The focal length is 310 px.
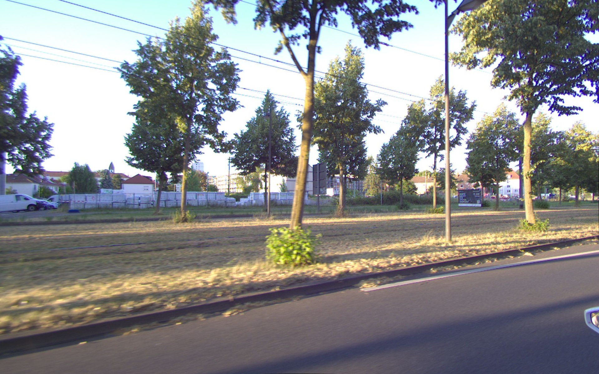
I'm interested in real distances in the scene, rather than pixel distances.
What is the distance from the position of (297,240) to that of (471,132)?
31.6 meters

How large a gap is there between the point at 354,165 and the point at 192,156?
18070mm

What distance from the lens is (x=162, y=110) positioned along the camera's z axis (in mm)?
15271

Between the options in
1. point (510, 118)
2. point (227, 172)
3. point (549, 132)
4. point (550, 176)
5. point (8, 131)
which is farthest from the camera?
point (550, 176)

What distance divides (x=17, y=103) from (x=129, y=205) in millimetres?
14874

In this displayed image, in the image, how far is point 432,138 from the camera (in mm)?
26023

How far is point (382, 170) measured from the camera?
135 feet

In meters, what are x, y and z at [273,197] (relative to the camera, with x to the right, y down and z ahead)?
(-4.01, 1.08, 43.66)

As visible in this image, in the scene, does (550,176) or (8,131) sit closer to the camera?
(8,131)

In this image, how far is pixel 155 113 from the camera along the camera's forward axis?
1558 cm

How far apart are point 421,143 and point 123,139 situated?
2529cm

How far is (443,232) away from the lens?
9.89m

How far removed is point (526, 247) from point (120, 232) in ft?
39.3

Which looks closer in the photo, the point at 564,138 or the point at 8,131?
the point at 8,131

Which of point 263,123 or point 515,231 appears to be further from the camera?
point 263,123

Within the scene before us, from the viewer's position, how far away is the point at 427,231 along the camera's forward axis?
1005 cm

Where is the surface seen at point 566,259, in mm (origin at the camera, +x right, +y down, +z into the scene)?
(5745, 1473, 6670)

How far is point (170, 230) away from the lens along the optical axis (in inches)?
430

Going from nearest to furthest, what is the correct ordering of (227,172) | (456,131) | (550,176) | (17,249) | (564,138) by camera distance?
(17,249) → (456,131) → (564,138) → (227,172) → (550,176)

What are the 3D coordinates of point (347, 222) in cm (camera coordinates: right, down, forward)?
(197, 142, 1338)

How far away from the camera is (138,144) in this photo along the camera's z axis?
24.9 m

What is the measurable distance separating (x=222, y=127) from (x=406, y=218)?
35.5ft

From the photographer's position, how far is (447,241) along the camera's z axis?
304 inches
